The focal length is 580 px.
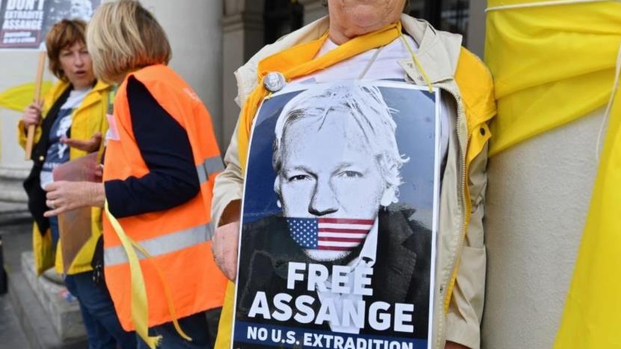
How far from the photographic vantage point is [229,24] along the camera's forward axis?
311 inches

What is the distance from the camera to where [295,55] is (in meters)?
1.59

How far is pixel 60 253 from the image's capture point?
3160 millimetres

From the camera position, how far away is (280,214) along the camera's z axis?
138 centimetres

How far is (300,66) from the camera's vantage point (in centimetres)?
152

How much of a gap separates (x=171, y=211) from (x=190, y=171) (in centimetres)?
20

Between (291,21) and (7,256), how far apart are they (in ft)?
14.2

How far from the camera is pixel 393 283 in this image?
4.22ft

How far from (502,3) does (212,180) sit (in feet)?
4.48

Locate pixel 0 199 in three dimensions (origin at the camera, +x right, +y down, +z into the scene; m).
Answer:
(-3.40, 0.27, 6.28)

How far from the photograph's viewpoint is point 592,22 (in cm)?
112

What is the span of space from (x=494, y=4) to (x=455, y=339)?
806 millimetres

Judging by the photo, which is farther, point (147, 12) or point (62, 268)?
point (62, 268)

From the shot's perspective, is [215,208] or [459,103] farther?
[215,208]

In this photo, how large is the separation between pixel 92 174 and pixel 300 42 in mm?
1435

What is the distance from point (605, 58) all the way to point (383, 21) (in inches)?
21.9

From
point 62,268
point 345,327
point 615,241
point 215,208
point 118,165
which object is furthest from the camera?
point 62,268

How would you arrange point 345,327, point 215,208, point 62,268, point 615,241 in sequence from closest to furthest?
point 615,241 < point 345,327 < point 215,208 < point 62,268

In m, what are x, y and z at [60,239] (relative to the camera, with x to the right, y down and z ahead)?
(-1.29, 0.33, 2.94)

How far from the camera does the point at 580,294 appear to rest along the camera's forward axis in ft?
3.61

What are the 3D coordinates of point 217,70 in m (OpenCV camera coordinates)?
(-0.65, -0.72, 3.99)

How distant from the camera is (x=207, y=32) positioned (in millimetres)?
3889

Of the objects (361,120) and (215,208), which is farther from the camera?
(215,208)
